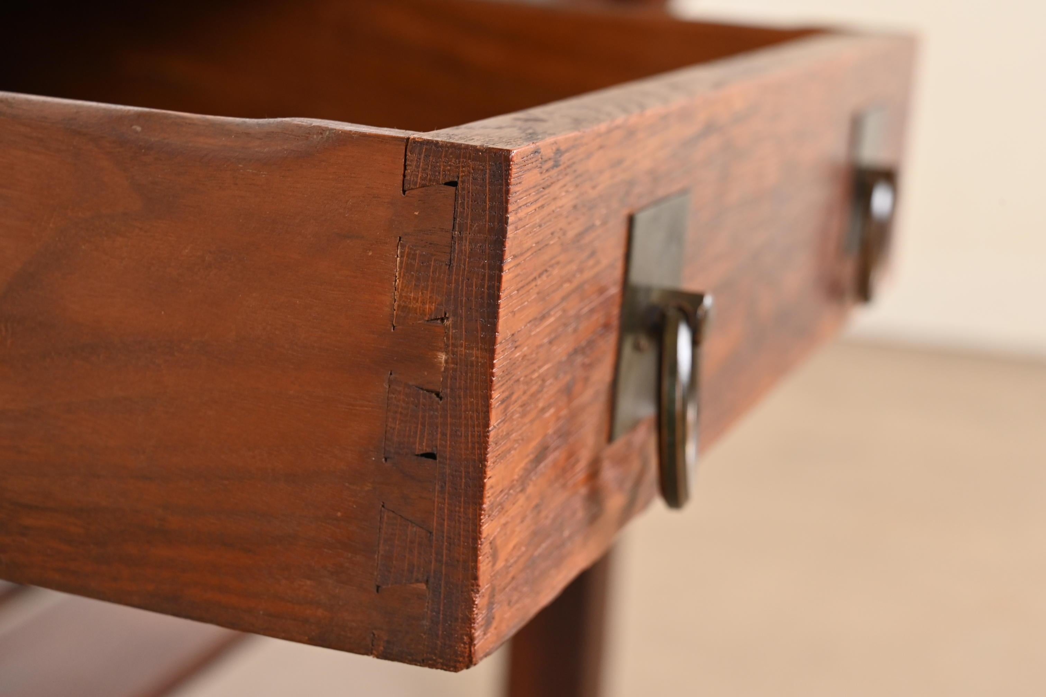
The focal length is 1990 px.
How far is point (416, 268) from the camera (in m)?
0.405
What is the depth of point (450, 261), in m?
0.404
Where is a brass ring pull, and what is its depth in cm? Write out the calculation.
Location: (677, 406)
Edges: (677, 506), (679, 307)
Size in the image = √((679 − 677)² + (506 − 307)²) = 199 px
Real size ≈ 5.0 cm
Depth = focal length × real size ÷ size in the image = 1990 × 5.0 ÷ 199 = 50.0 cm
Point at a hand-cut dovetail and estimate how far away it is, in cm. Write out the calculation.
Location: (402, 551)
Edges: (397, 513), (406, 583)
Size in the image = √((406 − 397)² + (583 − 513)²) = 71 px
Real size ≈ 1.5 cm
Depth = focal length × real size ÷ size in the image = 1990 × 1.5 ÷ 71 = 42.0 cm
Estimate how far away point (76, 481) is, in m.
0.437
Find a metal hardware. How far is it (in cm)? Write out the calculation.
Location: (661, 345)
Edges: (655, 204), (670, 505)
Size in the image = √((670 − 655)² + (505 − 204)²) = 301 px
Real size ≈ 7.6 cm
Depth = focal length × real size ÷ size in the image = 1990 × 7.6 ÷ 301 = 50.2 cm
